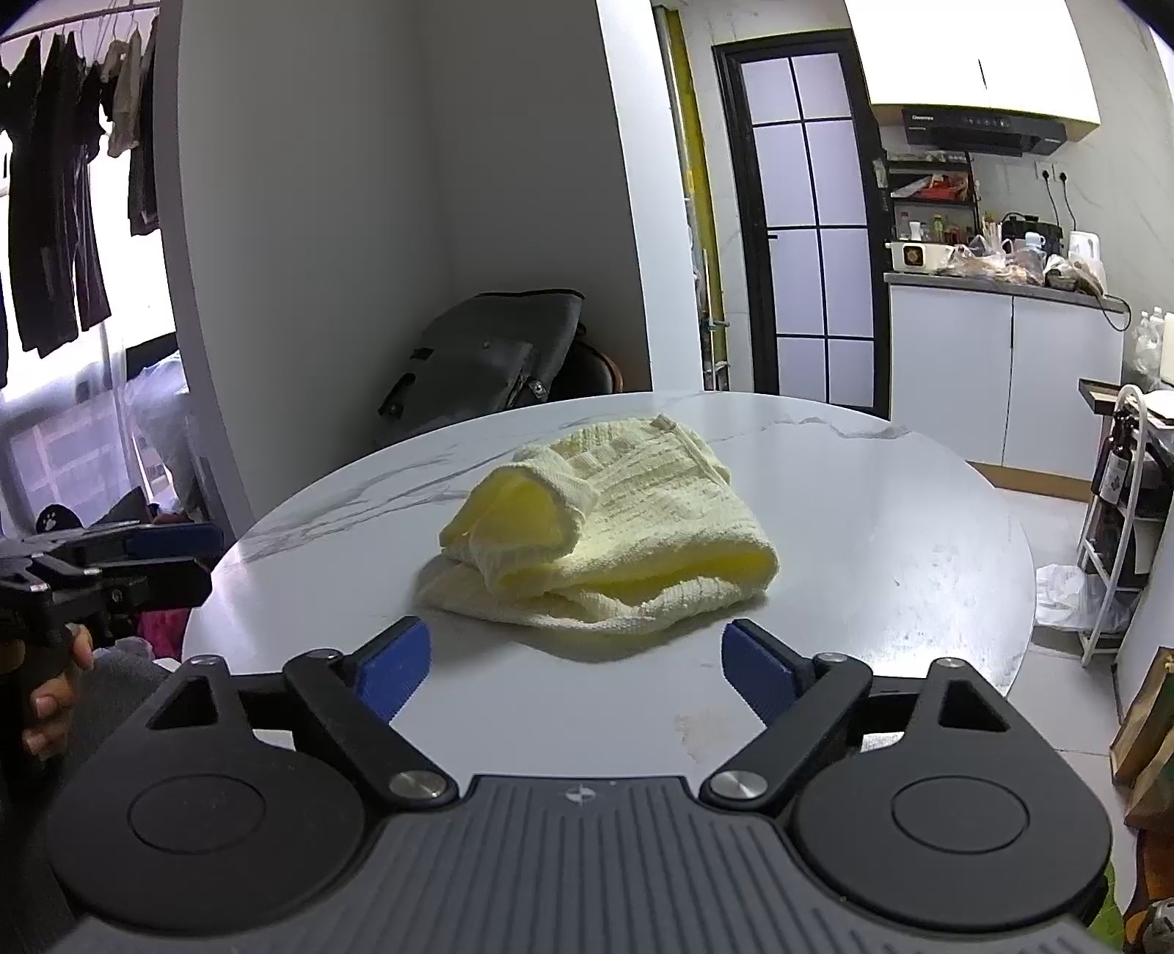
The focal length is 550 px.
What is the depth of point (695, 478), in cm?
32.1
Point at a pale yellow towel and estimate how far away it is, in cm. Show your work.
Location: (654, 498)
Endpoints: (422, 595), (732, 490)
Size in pixels = √((732 - 422)² + (595 - 490)²) = 327 px
Actual size ≈ 18.1 cm
Depth = focal length · actual size / size in pixels = 550 · 18.1 / 327 = 30.4 cm
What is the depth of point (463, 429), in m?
0.592
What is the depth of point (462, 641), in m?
0.240
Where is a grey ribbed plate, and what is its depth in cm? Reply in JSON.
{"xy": [544, 866], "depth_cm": 4.4}
